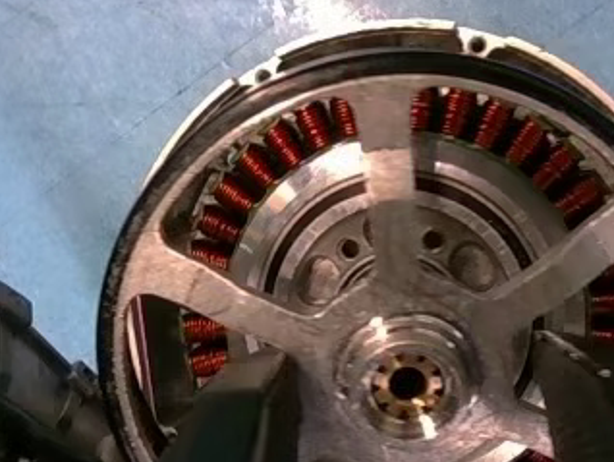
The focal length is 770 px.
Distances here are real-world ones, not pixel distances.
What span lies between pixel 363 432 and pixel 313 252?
27 millimetres

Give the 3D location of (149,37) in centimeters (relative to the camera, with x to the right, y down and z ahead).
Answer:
(-3.3, -4.1, 16.5)

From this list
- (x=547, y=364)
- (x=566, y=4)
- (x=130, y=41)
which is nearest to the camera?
(x=547, y=364)

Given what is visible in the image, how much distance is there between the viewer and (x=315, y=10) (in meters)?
0.155

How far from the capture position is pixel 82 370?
0.383 ft

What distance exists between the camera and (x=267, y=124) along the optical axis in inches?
4.35

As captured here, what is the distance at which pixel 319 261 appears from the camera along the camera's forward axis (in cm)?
11.2

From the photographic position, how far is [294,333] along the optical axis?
103mm

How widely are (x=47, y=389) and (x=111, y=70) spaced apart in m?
0.083

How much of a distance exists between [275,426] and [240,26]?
0.100 m

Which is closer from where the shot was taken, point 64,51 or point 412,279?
point 412,279

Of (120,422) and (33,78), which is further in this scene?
(33,78)

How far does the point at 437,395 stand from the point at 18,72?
0.123 m

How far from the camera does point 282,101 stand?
0.349 ft

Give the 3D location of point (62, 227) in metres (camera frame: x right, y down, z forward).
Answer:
(-0.054, -0.001, 0.173)

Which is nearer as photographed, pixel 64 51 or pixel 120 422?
pixel 120 422

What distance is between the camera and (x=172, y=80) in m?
0.164

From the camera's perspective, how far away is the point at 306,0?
0.511 feet

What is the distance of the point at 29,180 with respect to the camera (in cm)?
17.5

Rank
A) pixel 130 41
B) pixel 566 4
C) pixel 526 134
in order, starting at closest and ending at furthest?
pixel 526 134
pixel 566 4
pixel 130 41

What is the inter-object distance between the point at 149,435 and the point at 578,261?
67 millimetres

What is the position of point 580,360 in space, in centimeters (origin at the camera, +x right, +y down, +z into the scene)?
(3.1, 1.5, 8.6)

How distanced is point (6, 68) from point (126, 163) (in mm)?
36
